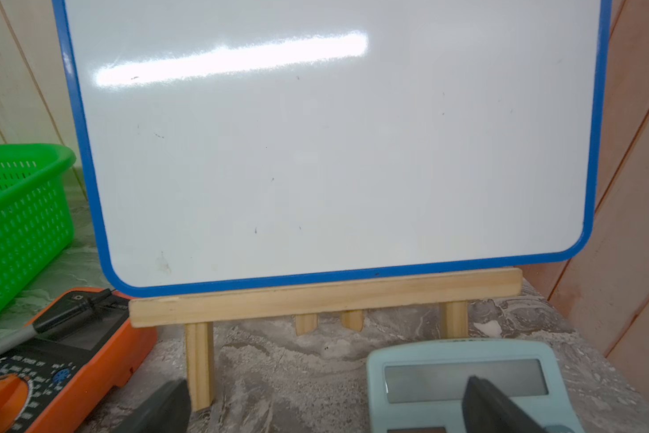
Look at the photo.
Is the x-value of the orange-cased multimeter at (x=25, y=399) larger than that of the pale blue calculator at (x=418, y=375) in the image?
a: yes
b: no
b

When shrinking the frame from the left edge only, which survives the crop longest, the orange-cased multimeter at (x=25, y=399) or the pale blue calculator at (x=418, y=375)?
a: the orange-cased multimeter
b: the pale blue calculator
b

